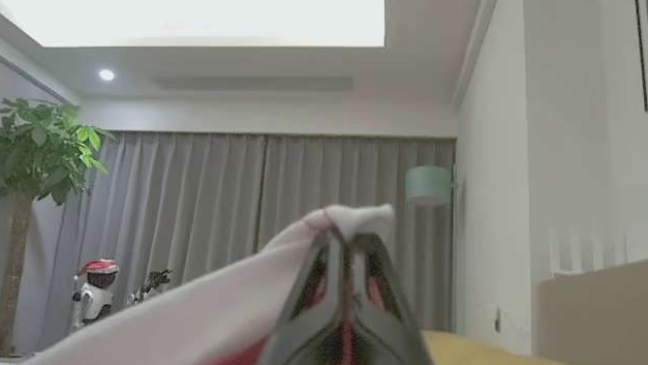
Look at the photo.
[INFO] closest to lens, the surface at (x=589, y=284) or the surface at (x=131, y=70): the surface at (x=589, y=284)
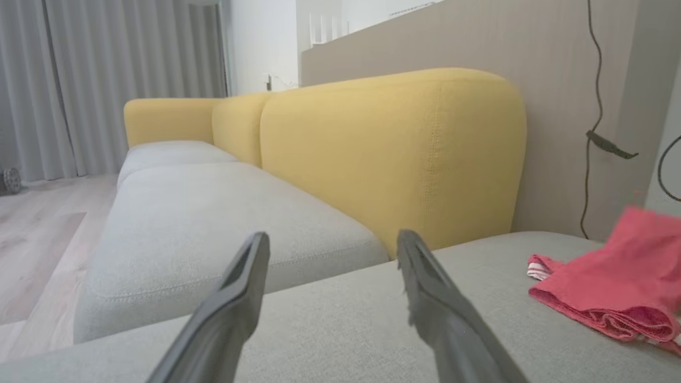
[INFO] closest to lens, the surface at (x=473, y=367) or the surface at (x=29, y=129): the surface at (x=473, y=367)
